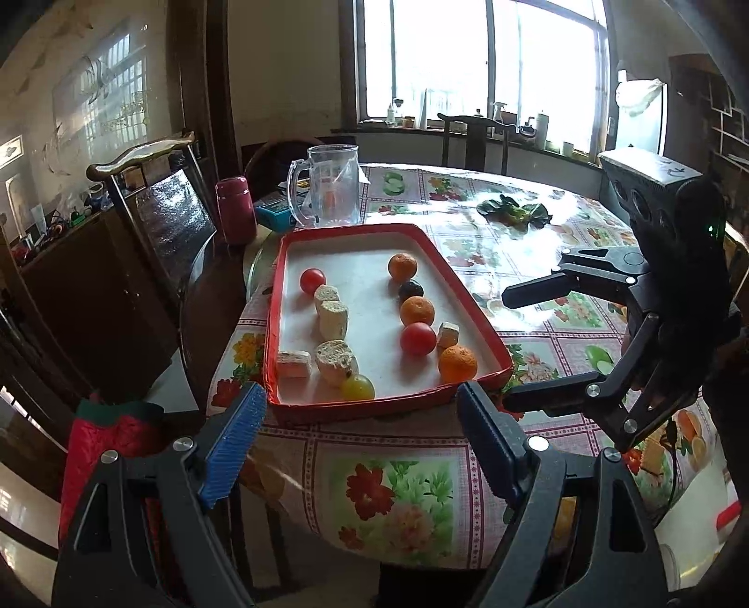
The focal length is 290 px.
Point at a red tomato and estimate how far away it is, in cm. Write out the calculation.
Pixel: (417, 338)
Opposite edges: (401, 334), (436, 343)
Apparent size = √((436 − 401)² + (343 − 334)²) = 36 px
True size ≈ 3.4 cm
Depth = focal length × true size / apparent size = 290 × 3.4 / 36 = 27.4 cm
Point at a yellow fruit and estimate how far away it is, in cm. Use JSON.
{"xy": [458, 366], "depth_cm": 22.5}
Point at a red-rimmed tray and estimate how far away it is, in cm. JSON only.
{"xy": [352, 256], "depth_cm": 41.3}
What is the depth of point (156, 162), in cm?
56.1
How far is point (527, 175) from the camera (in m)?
1.483
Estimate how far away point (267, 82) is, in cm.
134.8
